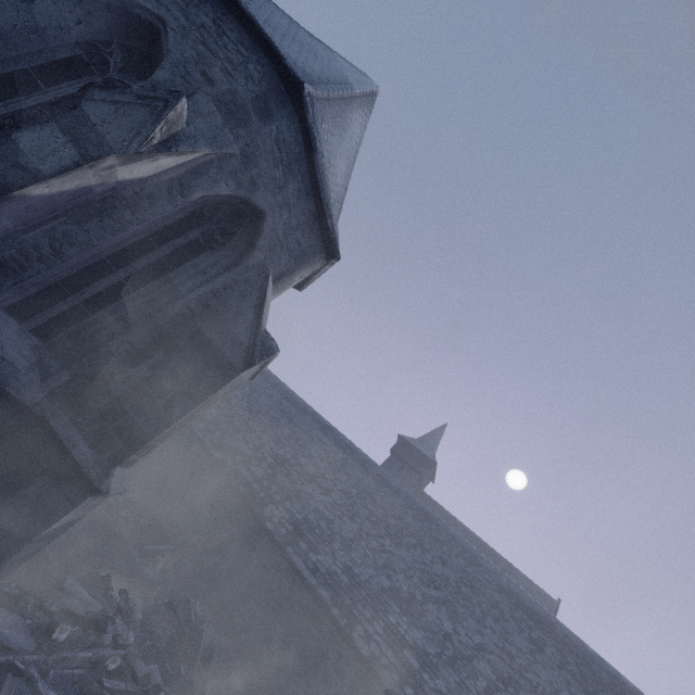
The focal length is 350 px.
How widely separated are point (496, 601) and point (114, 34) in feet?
65.3

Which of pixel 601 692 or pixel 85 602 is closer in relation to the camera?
pixel 85 602

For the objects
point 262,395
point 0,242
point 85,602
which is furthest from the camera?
point 262,395

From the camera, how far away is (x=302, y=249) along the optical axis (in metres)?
6.60

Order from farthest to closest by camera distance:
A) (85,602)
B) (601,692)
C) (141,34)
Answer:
(601,692) → (85,602) → (141,34)

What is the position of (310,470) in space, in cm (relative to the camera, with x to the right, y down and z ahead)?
(-187, 615, 1734)

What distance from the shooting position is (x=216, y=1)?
4.77 meters

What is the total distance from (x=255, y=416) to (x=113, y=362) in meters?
15.4

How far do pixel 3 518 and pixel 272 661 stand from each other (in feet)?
32.0

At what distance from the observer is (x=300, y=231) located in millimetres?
6336

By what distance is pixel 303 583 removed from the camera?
11477 mm

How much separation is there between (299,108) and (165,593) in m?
11.6

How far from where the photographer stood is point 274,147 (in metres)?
5.14

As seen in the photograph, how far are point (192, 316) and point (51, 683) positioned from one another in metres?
5.38

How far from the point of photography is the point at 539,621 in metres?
14.4

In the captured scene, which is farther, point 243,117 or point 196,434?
point 196,434

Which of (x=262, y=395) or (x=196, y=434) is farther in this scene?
(x=262, y=395)

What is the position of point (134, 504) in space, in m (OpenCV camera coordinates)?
(-6.77, 4.98, 11.02)

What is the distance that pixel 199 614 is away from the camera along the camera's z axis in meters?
9.28

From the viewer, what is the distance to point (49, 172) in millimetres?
2961

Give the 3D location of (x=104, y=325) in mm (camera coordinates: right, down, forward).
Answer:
(-3492, -320, 5000)

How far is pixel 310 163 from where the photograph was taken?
566 cm

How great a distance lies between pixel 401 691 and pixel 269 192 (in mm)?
12907
